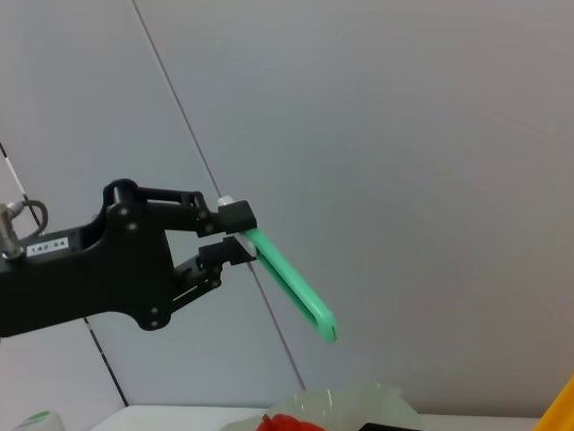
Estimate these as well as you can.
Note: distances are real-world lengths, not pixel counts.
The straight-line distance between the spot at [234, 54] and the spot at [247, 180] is 12cm.
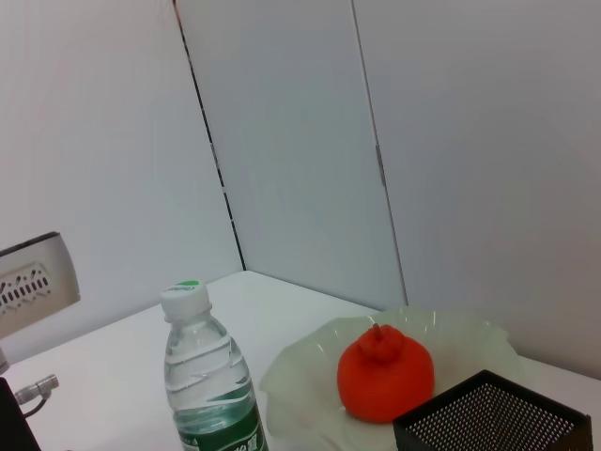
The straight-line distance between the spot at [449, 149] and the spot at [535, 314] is 17cm.
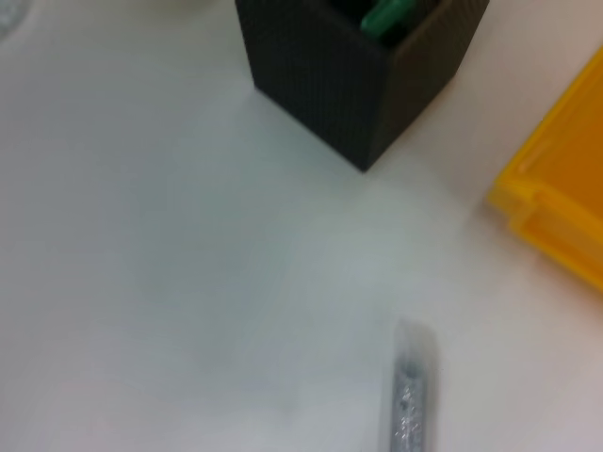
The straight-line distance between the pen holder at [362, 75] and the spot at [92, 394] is 18cm.
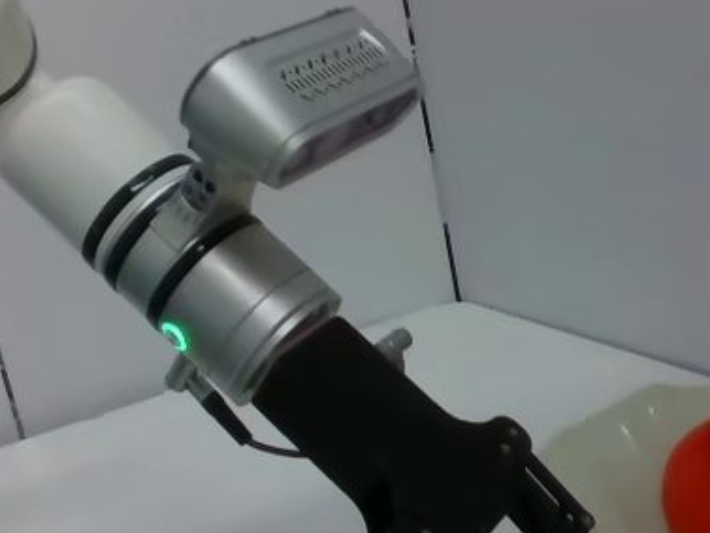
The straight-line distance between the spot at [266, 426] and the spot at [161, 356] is 17cm.
